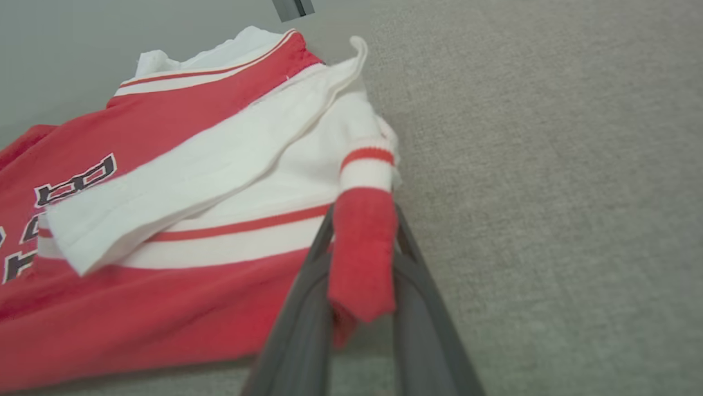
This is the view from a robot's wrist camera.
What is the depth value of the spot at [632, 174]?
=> ~0.118 m
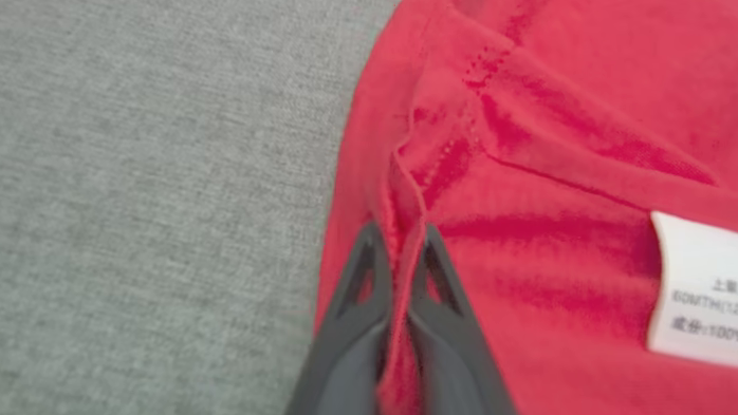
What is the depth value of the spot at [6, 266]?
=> ~0.107 m
